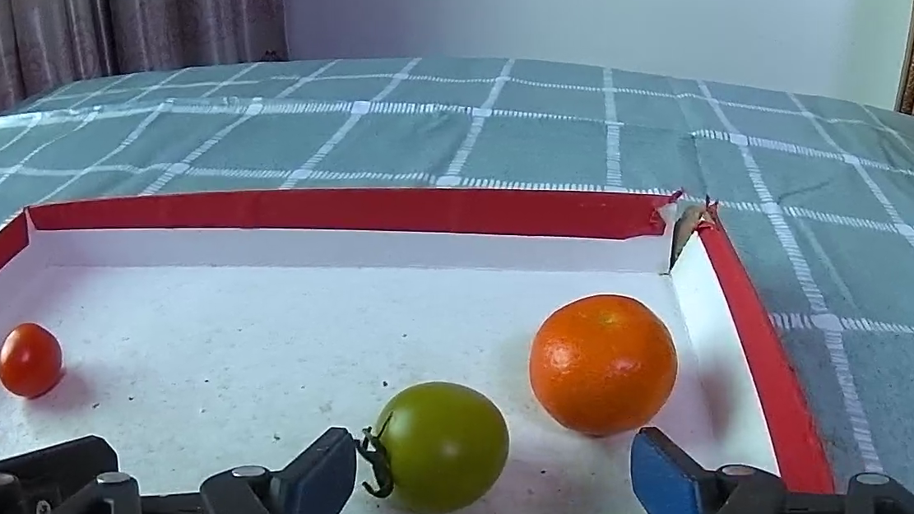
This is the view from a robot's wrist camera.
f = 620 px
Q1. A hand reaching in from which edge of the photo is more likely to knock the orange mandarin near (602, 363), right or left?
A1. right

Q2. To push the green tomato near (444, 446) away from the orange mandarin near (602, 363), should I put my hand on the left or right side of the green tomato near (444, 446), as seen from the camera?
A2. right

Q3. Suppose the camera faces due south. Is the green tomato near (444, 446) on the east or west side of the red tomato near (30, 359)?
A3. west

